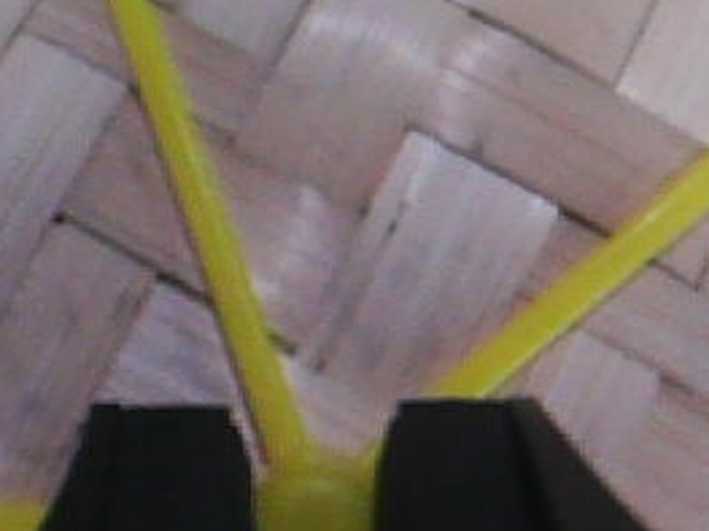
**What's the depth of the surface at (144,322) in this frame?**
14.7 centimeters or so.

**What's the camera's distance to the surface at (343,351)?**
Somewhere near 14.8 centimeters.

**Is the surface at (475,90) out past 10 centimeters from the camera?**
yes

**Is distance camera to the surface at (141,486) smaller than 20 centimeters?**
yes

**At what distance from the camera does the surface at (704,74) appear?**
The depth is 16.0 centimeters.

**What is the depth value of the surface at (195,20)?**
Approximately 15.7 centimeters.

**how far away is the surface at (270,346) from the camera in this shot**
Estimated at 14.7 centimeters.

